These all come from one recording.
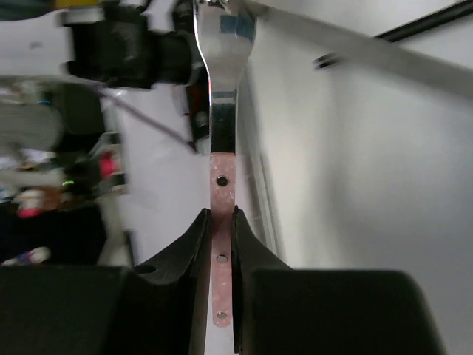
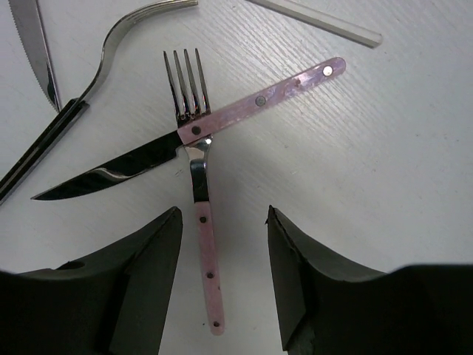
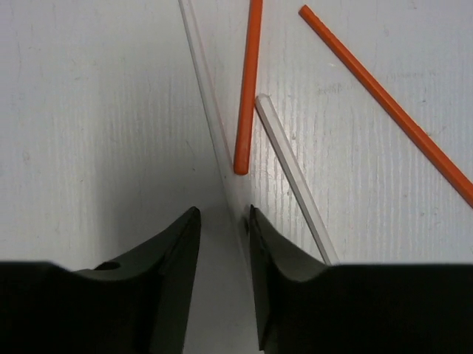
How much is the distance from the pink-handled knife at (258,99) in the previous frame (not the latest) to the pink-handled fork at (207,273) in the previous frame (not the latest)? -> 13.6 centimeters
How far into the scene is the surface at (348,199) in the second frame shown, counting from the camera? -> 21.0 centimeters
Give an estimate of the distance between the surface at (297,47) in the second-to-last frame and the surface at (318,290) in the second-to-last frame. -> 16.6 centimeters
